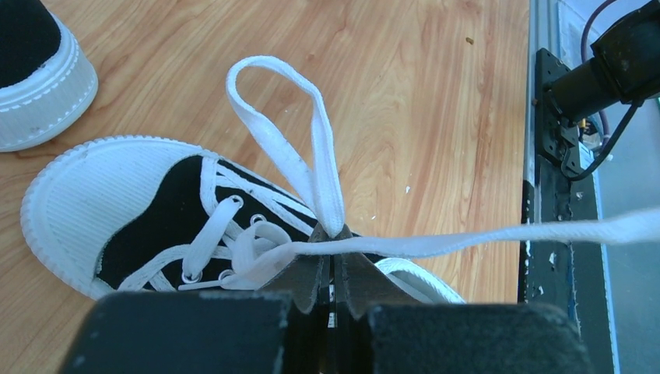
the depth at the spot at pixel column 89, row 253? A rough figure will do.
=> about 14 cm
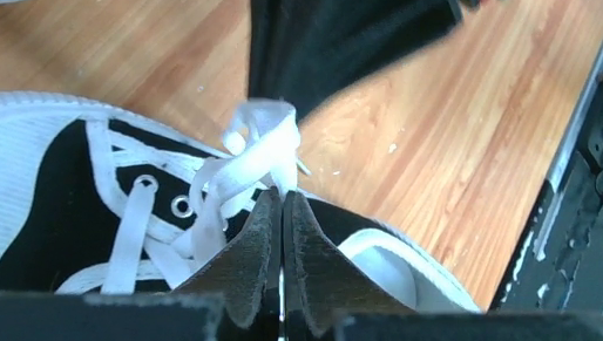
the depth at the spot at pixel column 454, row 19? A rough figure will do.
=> about 17 cm
